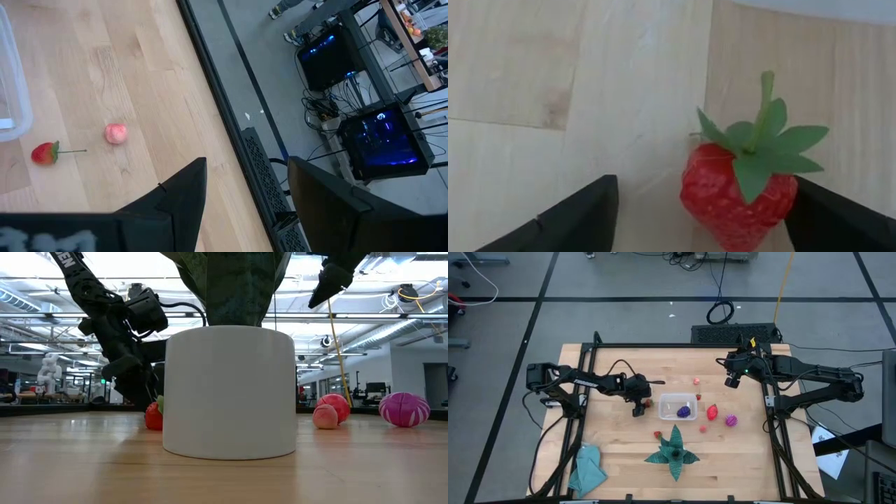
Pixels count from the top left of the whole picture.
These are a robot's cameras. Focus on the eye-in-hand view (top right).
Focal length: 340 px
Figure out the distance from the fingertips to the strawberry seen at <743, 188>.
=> 30 mm.
